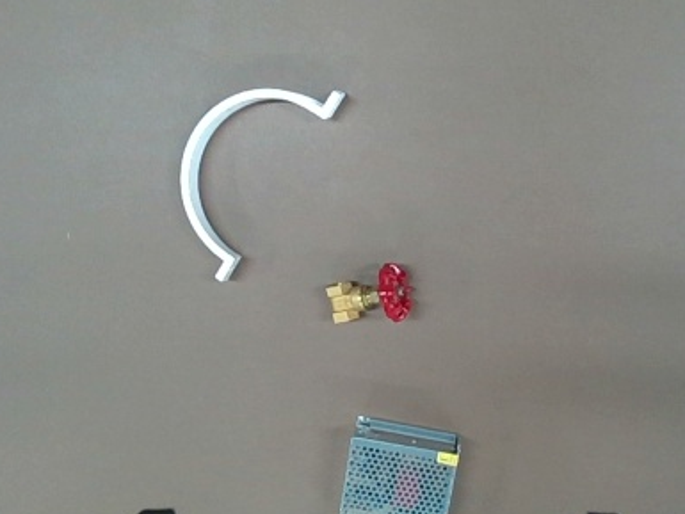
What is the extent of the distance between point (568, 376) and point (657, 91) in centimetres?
26.8

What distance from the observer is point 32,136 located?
0.67 meters

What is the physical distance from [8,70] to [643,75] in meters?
0.57

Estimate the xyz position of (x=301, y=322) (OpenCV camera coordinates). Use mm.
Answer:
(-37, 62, 653)

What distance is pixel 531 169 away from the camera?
606 mm

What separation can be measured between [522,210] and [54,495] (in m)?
0.54

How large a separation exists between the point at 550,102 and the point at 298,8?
0.776ft

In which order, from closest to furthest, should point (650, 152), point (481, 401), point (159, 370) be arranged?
point (650, 152) < point (481, 401) < point (159, 370)

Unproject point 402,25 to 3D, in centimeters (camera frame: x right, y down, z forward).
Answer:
(5.4, -20.2, 61.0)

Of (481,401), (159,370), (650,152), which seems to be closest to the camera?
(650,152)

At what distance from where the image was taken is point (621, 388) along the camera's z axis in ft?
2.01

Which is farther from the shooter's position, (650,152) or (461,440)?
(461,440)

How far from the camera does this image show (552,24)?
1.935ft

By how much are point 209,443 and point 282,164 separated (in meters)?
0.28

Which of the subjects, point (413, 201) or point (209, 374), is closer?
point (413, 201)

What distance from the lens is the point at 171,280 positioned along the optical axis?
667 mm

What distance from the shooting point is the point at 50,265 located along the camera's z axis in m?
0.68

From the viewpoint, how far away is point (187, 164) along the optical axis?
627 mm

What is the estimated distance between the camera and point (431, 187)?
0.62 meters

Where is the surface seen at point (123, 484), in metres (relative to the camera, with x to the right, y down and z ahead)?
(-0.215, 0.226, 0.698)

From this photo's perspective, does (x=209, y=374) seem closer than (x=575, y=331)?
No

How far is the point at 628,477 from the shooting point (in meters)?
0.62

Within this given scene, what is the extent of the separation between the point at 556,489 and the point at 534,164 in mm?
310
